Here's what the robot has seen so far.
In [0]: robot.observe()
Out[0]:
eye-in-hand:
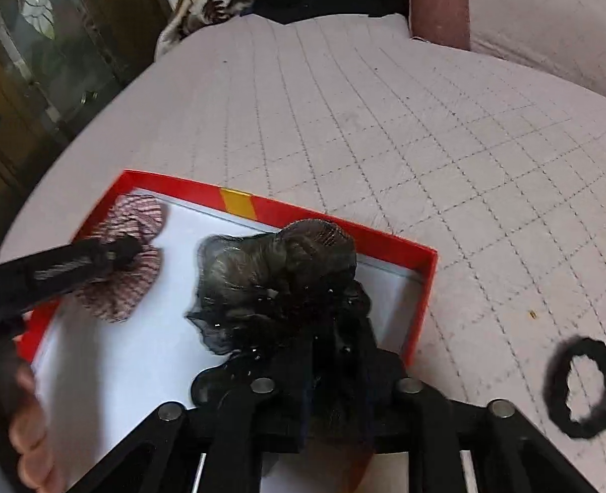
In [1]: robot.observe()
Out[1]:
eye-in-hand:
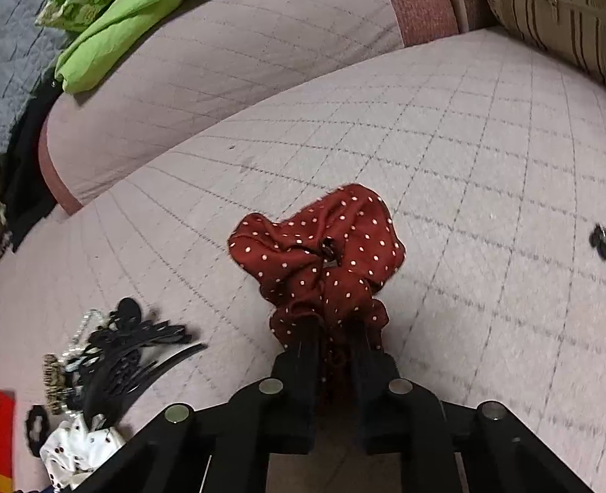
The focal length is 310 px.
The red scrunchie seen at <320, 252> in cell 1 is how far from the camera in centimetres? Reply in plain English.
I'd say 12.5 cm.
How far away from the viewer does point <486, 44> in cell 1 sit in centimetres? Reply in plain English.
26.6 cm or so.
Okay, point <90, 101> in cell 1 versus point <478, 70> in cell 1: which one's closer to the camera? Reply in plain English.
Point <478, 70> in cell 1, by the look of it.
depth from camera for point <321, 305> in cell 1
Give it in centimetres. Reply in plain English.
It's about 11.7 cm away.
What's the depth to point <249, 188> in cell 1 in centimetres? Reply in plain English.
Depth: 23.7 cm.
